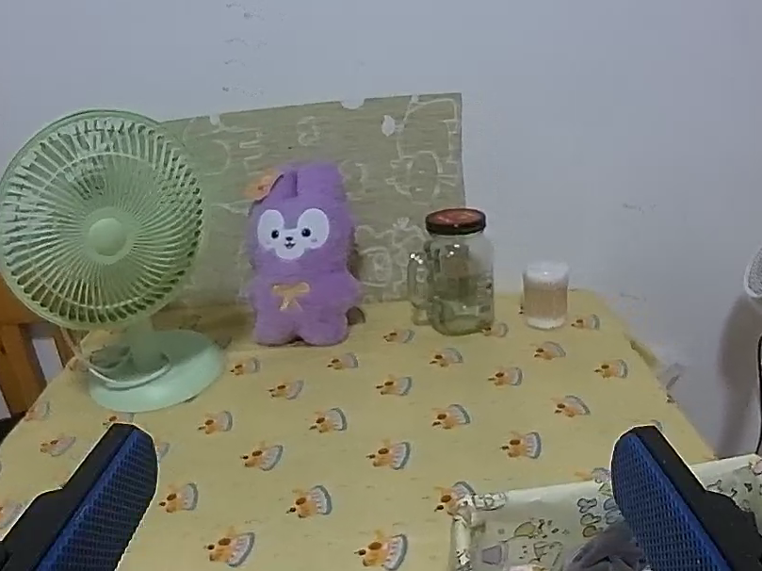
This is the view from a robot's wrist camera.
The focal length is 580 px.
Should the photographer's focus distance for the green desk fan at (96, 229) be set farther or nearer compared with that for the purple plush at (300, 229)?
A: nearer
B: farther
A
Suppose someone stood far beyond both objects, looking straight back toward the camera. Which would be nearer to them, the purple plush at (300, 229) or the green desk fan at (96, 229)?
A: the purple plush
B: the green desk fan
A
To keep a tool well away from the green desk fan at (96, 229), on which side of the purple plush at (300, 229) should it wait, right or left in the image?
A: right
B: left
A
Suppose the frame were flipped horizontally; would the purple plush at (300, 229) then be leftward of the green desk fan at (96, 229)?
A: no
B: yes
B
